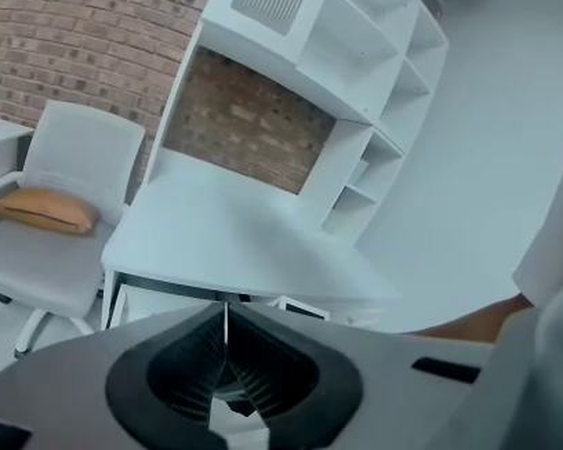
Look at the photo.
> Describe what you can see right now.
Beyond your gripper there is a white desk with shelves above it against a brick wall, with a white office chair holding an orange cushion on the left and part of a person's arm on the right.
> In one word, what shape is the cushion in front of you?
Rectangular
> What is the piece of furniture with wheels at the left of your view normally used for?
It is used for sitting on, usually while working at a desk.
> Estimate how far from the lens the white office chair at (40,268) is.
approximately 35.8 cm
